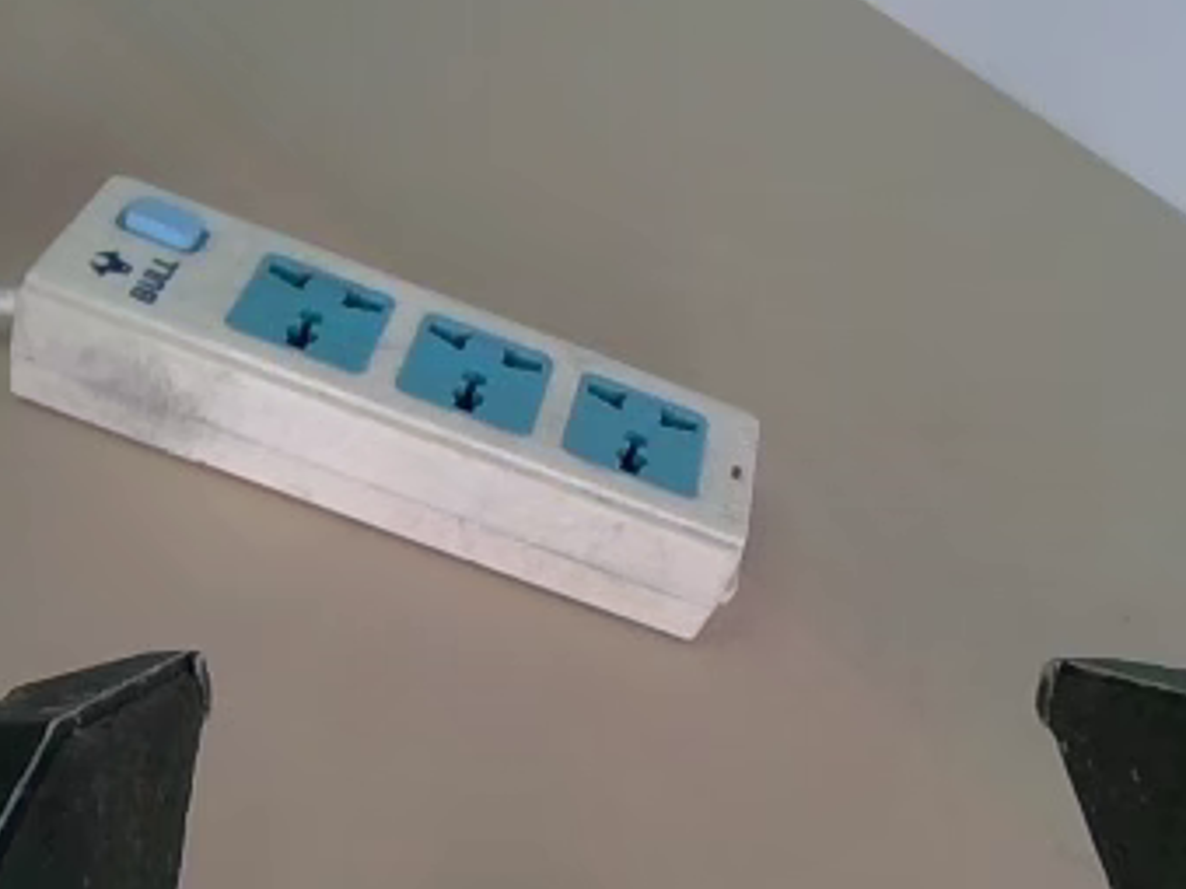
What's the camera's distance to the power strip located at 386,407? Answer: From the lens, the power strip located at 386,407 is about 0.315 m away.
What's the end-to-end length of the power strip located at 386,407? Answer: Tip to tip, the power strip located at 386,407 measures about 0.175 m.
